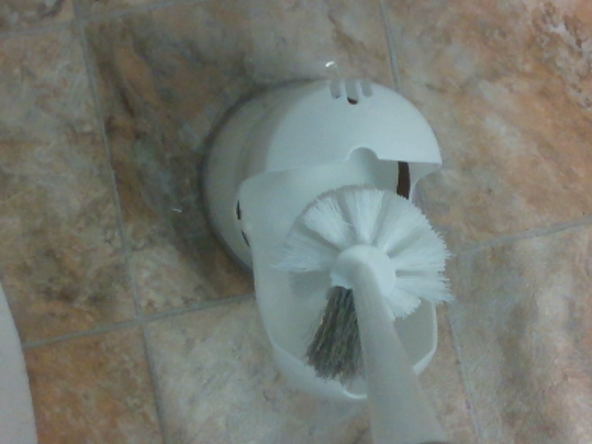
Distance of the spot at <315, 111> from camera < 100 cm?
Yes
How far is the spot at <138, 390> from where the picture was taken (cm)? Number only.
58
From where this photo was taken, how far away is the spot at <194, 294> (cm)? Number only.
59
